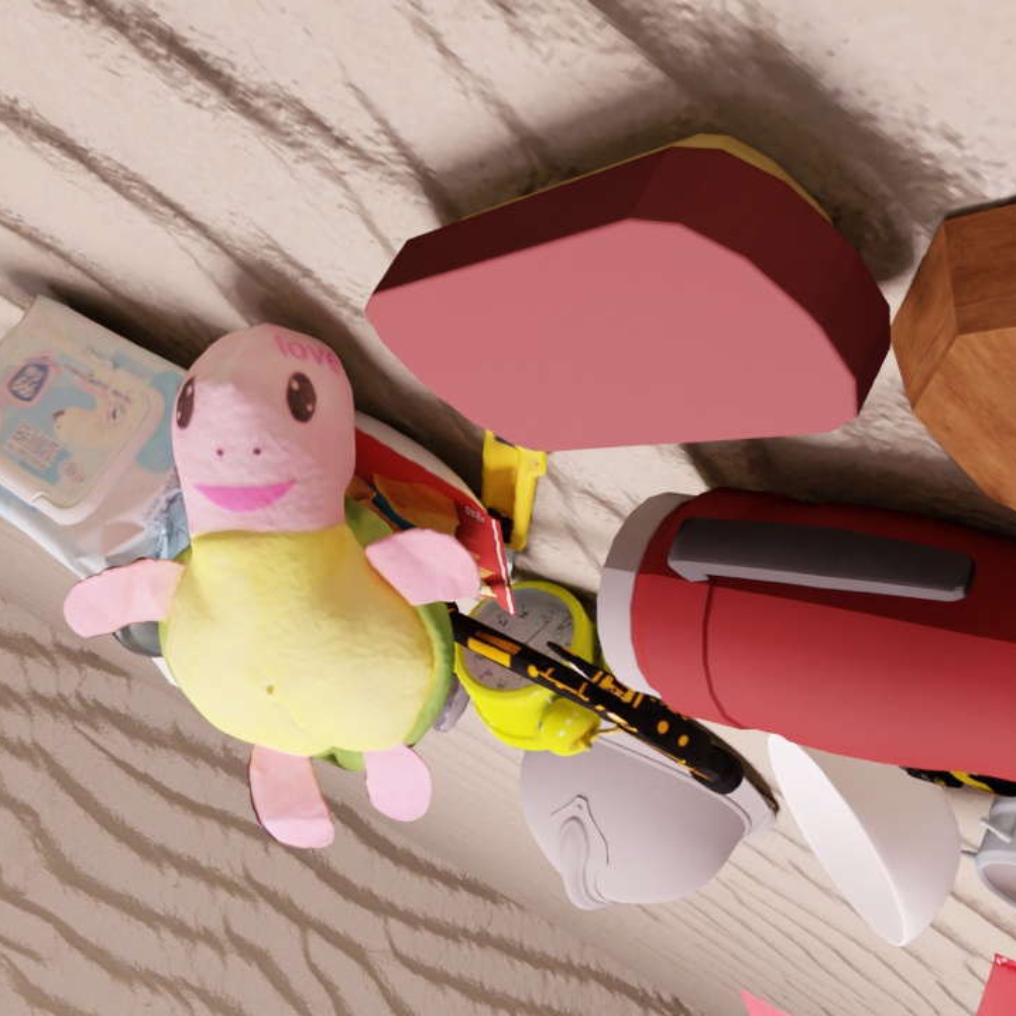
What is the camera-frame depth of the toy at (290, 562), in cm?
56.7
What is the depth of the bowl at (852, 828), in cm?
62.7
